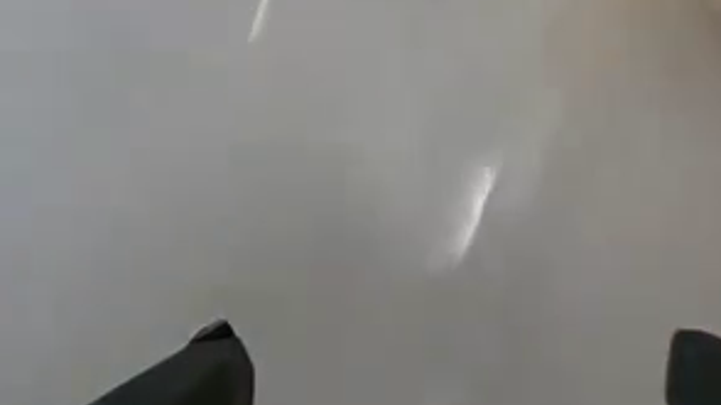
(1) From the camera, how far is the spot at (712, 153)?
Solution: 19.5 centimeters
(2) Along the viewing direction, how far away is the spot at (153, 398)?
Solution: 8.2 centimeters
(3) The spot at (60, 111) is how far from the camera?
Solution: 19.1 centimeters
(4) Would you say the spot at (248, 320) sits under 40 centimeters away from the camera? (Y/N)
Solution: Y
